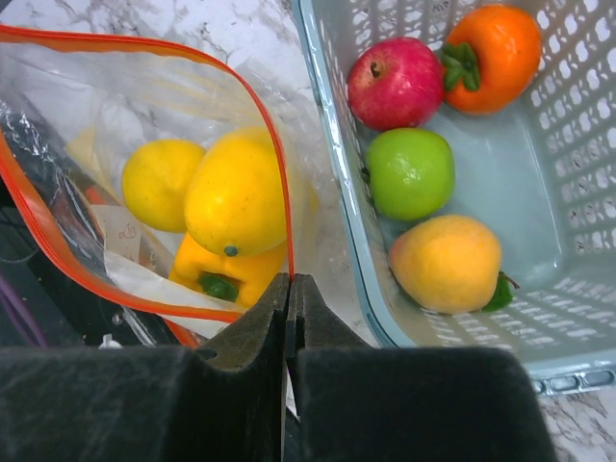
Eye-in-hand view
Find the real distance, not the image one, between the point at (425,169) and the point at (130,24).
40.4 cm

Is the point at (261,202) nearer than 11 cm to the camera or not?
No

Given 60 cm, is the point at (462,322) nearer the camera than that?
Yes

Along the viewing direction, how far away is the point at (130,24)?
45.6 cm

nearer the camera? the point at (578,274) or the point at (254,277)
The point at (254,277)

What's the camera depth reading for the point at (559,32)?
27.9 cm

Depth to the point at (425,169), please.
29.4 cm

